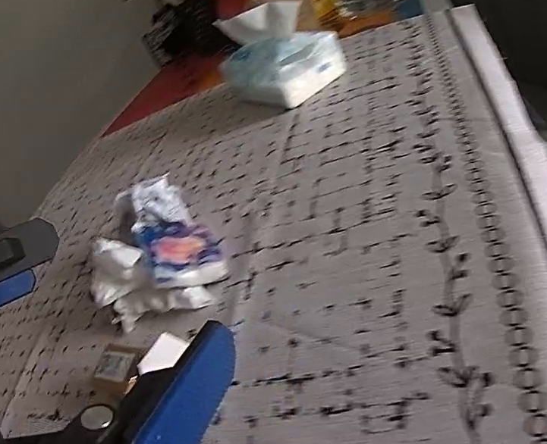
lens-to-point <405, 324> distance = 227 millimetres.
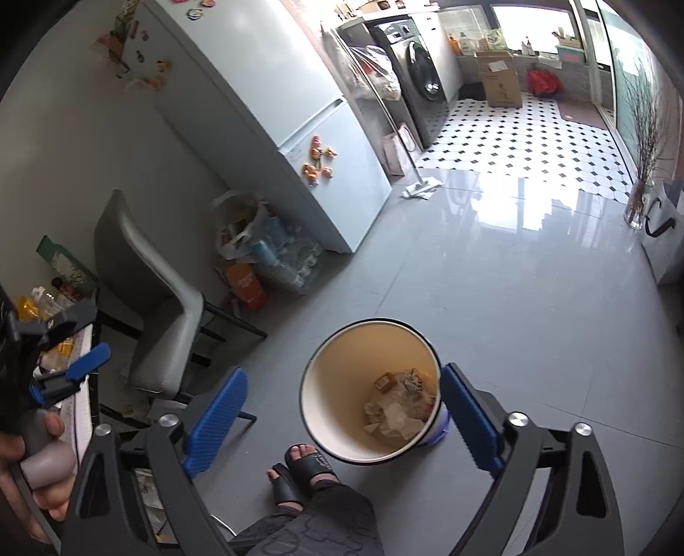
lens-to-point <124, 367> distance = 928 millimetres.
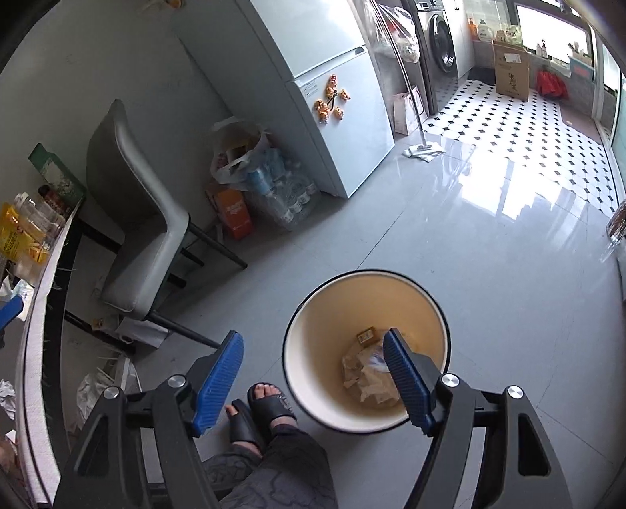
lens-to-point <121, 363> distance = 971 millimetres.
